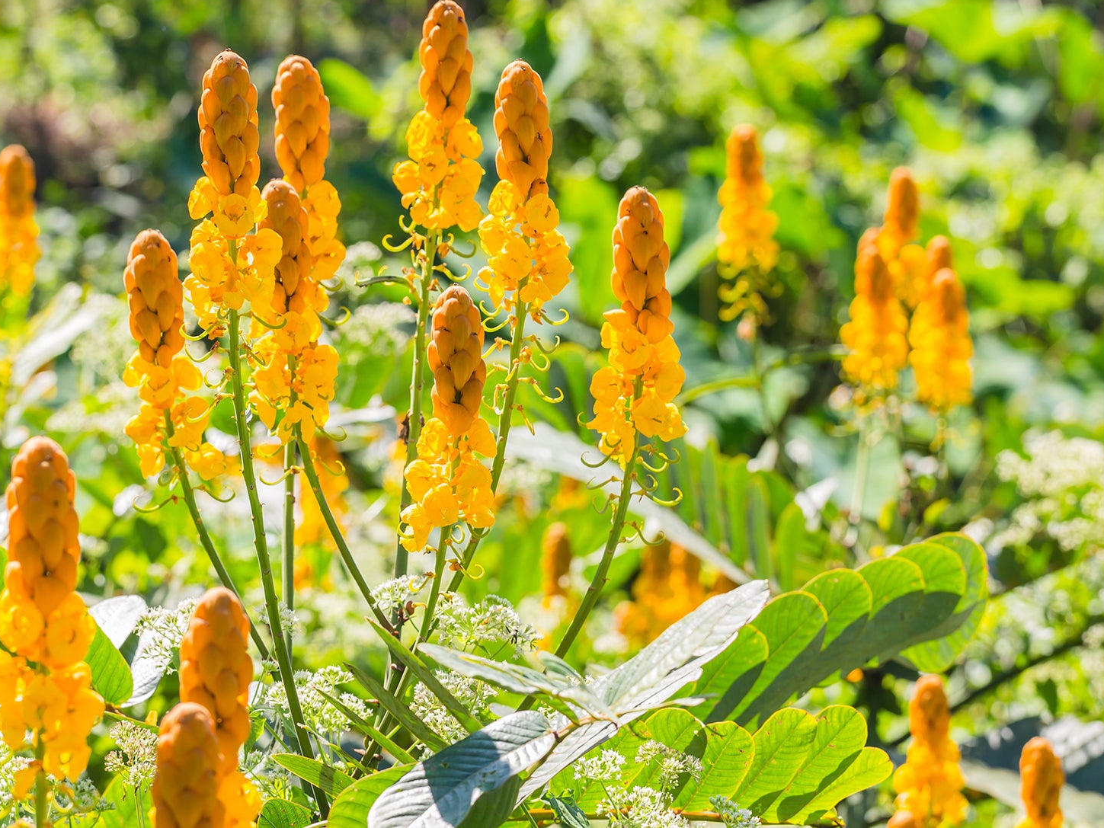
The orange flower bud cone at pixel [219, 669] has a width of 3.6 cm.
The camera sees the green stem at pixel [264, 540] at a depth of 107.4 cm.
